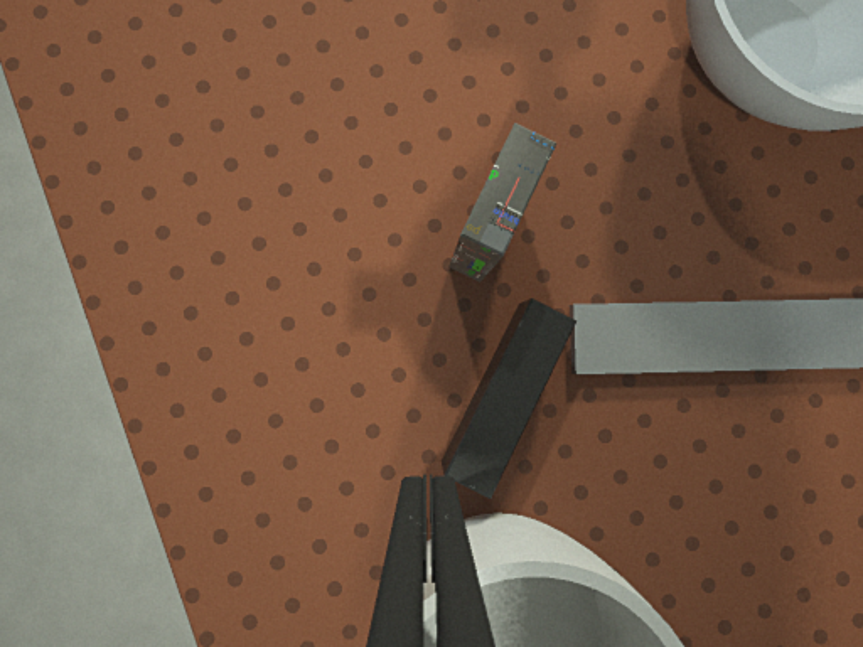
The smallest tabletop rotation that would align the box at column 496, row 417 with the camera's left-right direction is 63 degrees.
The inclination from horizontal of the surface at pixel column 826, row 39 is 32 degrees.
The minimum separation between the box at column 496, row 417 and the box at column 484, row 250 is 0.8 inches.
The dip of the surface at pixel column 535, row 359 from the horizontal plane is 0 degrees.
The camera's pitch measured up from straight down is 4 degrees.
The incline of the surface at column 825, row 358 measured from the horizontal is 0 degrees.
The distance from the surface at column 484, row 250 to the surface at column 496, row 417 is 2.7 inches.
